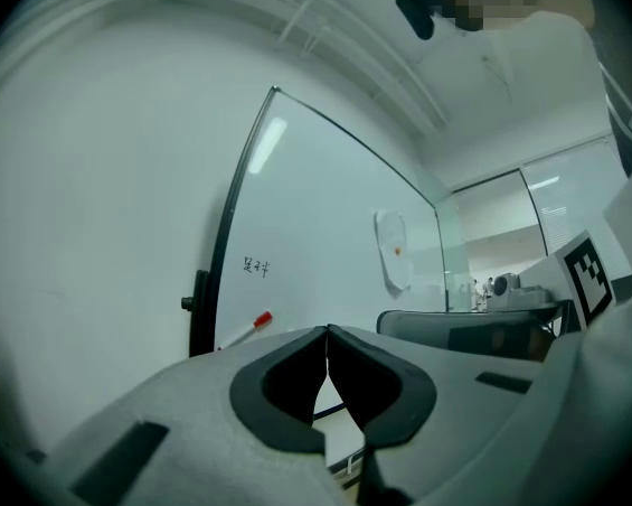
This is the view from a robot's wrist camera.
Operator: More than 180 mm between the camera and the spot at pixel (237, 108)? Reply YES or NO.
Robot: YES.
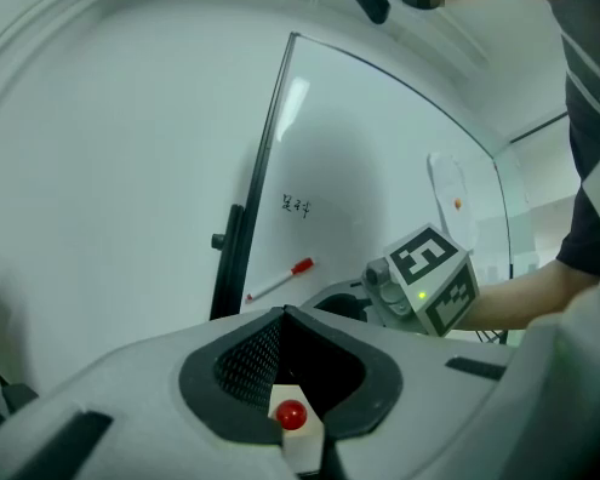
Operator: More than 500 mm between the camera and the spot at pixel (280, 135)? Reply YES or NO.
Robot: NO.
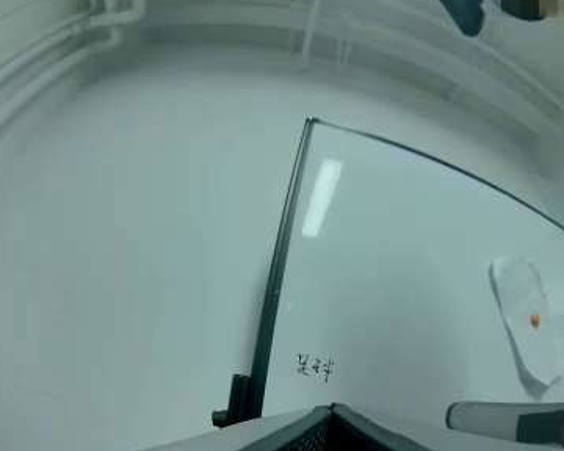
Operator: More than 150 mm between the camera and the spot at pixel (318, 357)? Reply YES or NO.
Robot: YES.
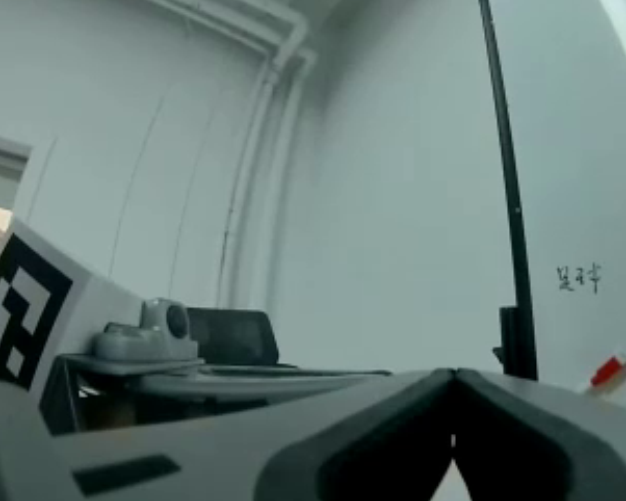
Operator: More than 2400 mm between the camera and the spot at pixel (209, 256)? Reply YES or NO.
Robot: NO.
